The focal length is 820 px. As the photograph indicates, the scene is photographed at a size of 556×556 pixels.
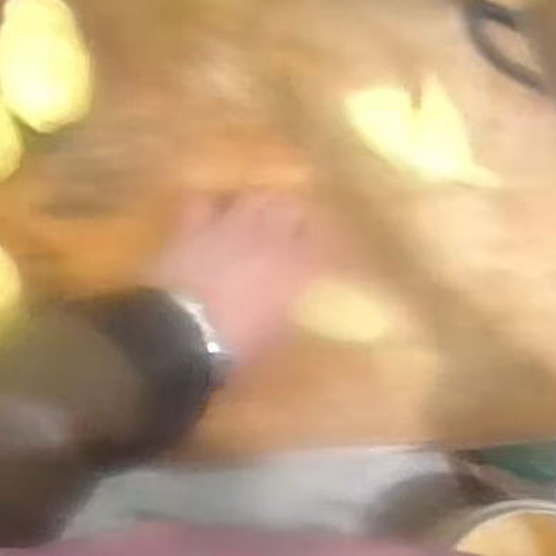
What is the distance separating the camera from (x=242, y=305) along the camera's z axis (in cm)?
43.4

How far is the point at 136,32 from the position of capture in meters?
0.533

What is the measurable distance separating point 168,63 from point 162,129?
41 millimetres

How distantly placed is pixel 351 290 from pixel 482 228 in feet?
0.284

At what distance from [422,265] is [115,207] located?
7.84 inches

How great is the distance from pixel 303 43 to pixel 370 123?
69 millimetres

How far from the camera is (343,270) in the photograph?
1.658 ft

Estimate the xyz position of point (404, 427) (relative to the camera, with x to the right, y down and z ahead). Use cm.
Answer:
(7.5, 8.9, 48.9)

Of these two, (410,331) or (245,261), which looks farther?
(410,331)

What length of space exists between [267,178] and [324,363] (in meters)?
0.118

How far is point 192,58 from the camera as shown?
20.86 inches

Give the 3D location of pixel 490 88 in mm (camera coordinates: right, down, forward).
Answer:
(128, -113, 521)

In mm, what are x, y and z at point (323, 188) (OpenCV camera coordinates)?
(27, -54, 511)

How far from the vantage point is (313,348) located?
496 millimetres

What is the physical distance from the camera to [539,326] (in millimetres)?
495

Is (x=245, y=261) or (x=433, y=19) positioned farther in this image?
(x=433, y=19)

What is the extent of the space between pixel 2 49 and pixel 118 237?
0.131 metres

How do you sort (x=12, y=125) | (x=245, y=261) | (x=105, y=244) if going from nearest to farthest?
(x=245, y=261) → (x=12, y=125) → (x=105, y=244)

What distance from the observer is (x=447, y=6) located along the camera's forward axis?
0.534m

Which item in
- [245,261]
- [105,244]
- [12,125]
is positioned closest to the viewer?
[245,261]

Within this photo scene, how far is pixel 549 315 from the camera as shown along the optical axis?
49.6cm

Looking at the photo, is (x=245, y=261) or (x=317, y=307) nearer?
(x=245, y=261)

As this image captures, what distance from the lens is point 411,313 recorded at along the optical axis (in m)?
0.501
